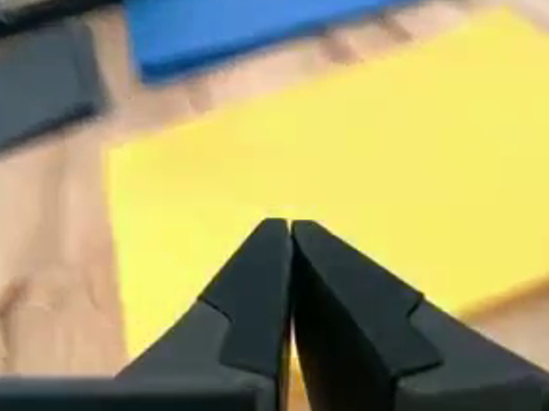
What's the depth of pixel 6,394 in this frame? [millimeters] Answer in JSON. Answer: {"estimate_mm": 34}
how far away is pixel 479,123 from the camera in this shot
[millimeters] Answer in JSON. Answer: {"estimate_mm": 350}
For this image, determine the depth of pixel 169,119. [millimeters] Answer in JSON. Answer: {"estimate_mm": 442}
